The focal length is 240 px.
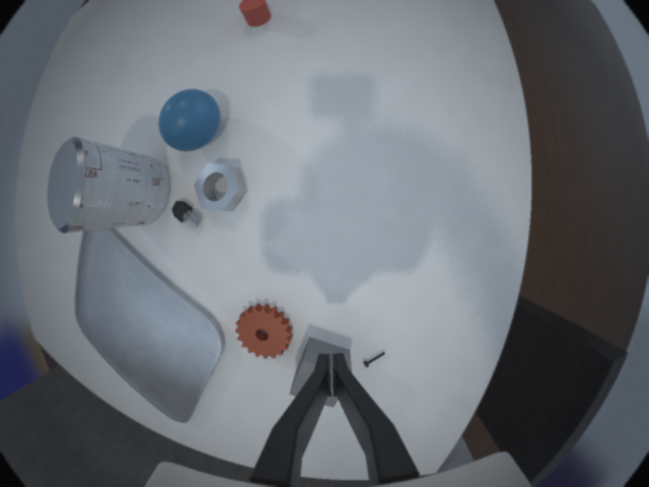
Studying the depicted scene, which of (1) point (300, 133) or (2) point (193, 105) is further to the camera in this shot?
(1) point (300, 133)

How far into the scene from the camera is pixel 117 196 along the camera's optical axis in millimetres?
133

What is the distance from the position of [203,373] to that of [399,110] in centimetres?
33.9

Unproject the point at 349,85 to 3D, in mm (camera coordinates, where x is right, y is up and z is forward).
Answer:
(22, 142, 182)

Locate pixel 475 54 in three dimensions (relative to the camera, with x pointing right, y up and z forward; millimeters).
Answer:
(165, 208, 167)

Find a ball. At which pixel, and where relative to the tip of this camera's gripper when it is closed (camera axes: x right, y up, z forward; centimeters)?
(189, 120), offset (-10.7, 16.9, 1.1)

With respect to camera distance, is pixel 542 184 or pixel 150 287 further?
pixel 542 184

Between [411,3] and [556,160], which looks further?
[556,160]

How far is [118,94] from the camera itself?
193 mm

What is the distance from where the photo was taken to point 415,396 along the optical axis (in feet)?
0.700

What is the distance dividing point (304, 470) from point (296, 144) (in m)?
0.420

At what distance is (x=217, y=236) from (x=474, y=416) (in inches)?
81.72

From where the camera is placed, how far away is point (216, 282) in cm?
21.0

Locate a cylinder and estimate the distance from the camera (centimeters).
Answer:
[255, 12], 15.4 centimeters

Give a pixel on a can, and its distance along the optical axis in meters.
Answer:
(103, 187), 0.117 meters

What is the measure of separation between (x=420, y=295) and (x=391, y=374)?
0.089 metres

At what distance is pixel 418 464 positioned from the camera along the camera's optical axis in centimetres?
22.9

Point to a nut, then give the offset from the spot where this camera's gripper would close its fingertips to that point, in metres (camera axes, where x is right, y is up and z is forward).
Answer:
[209, 187], offset (-0.105, 0.125, 0.056)

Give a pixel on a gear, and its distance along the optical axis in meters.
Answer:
(270, 325), 0.197 meters

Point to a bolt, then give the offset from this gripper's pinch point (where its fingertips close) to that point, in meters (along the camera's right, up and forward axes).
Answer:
(367, 362), offset (0.037, -0.037, 0.072)

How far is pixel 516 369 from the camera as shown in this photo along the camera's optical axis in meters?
0.758

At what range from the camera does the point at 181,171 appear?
20.0 centimetres

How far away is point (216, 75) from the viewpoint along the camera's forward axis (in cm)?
18.6
